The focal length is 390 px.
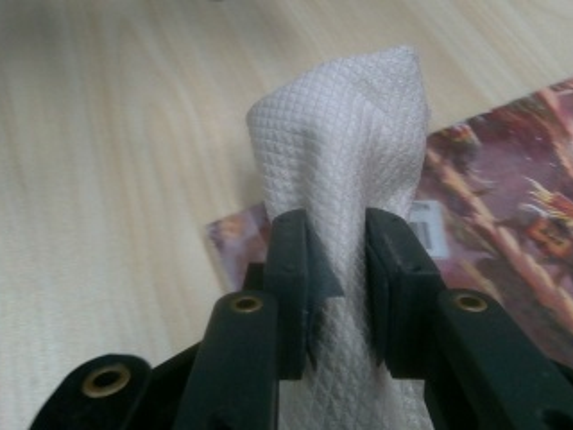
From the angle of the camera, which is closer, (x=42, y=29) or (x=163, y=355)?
(x=163, y=355)

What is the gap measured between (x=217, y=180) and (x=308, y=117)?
5.7 cm

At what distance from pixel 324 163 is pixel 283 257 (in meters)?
0.024

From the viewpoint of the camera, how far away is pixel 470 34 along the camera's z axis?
6.72 inches

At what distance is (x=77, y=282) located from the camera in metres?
0.119

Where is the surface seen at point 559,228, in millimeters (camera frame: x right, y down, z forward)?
(87, 4, 120)

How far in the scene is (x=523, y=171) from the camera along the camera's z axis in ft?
0.427

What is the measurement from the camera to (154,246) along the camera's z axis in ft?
0.408

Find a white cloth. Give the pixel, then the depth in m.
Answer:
(341, 142), 0.084 m

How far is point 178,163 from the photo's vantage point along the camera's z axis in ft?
0.455

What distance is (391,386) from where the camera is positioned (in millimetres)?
81

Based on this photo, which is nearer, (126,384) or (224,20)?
(126,384)

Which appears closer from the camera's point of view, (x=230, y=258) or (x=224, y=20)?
(x=230, y=258)

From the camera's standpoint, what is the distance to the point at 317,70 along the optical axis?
93 mm

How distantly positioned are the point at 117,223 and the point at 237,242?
4.2 cm

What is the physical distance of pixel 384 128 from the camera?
0.296 ft

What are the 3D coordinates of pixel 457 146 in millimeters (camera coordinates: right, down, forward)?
(60, -24, 135)

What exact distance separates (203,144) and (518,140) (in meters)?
0.113
